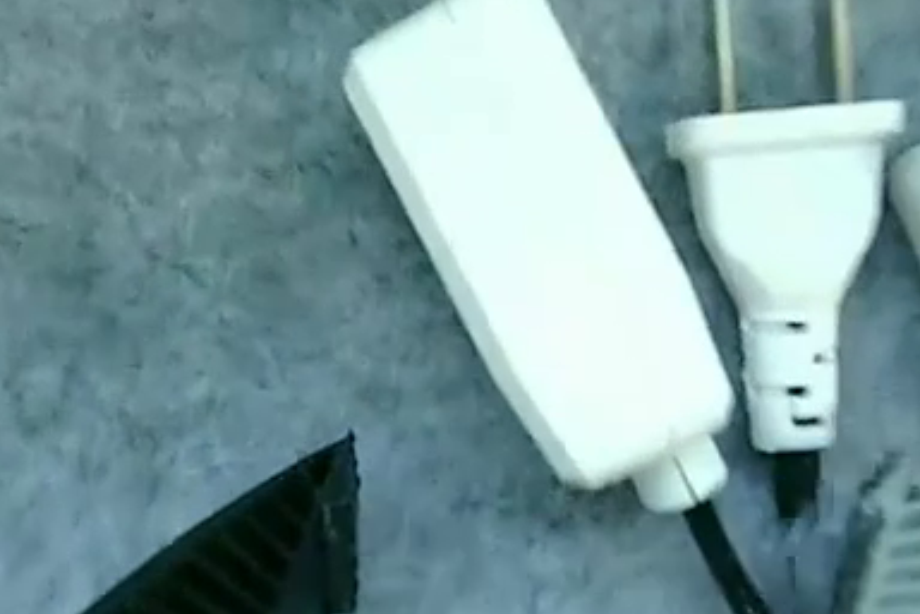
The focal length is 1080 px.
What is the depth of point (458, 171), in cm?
11.5
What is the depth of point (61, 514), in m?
0.137
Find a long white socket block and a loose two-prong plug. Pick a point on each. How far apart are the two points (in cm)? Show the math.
Long white socket block: pixel (547, 241), depth ≈ 11.5 cm
Loose two-prong plug: pixel (784, 207), depth ≈ 11.7 cm
Gap across the image ≈ 2.6 cm
Depth gap = 11.7 - 11.5 = 0.2 cm
Total distance = √(gap across the image² + depth gap²) = √(2.6² + 0.2²) = 2.6 cm
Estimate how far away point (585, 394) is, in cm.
11.5
